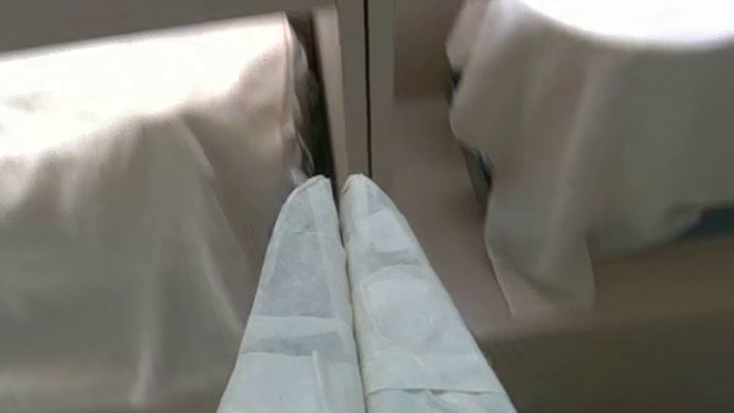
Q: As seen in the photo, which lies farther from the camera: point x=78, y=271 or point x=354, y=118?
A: Point x=78, y=271.
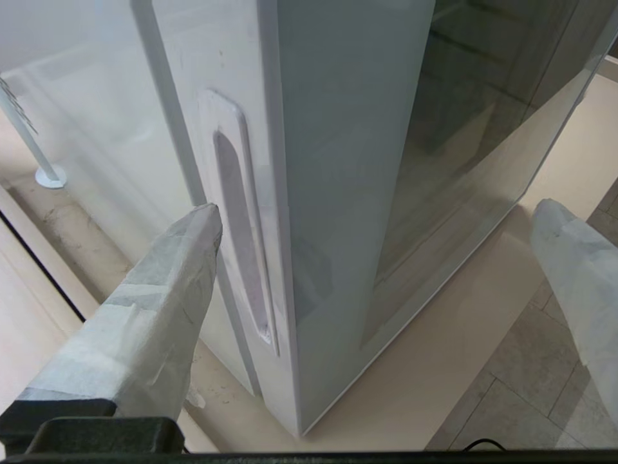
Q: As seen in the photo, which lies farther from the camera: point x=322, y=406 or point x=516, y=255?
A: Point x=516, y=255.
